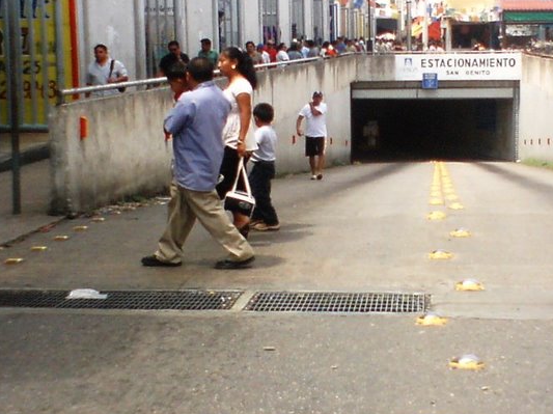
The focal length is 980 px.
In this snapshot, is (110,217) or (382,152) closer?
(110,217)

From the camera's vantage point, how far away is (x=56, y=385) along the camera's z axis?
506cm

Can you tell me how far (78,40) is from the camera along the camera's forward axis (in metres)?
16.1

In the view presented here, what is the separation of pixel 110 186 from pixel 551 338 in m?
6.54

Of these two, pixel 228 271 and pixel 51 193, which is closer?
pixel 228 271

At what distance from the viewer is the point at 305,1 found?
145ft

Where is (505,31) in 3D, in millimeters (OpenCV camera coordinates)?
(13655, -10451, 57450)

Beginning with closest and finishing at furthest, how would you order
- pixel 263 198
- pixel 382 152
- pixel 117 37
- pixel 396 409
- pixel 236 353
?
pixel 396 409 → pixel 236 353 → pixel 263 198 → pixel 117 37 → pixel 382 152

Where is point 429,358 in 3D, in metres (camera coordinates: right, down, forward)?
(0.83, 0.82, 5.30)

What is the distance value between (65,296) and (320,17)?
4523 cm

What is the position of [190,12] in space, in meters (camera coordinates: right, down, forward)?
(-2.02, -4.58, 23.20)

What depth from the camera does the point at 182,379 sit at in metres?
5.09

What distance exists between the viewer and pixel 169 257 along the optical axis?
7.75 m

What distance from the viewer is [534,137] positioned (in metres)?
33.2

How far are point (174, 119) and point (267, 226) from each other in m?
2.66

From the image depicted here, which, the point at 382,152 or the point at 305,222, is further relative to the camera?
the point at 382,152

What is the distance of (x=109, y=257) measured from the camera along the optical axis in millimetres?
8207

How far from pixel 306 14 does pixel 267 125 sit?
34932 mm

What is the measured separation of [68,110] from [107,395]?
5.61 metres

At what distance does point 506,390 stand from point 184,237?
3644mm

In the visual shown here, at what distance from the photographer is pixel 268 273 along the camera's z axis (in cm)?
757

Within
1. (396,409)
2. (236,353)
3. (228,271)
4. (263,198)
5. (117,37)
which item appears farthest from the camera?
(117,37)

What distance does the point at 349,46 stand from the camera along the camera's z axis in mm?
49494
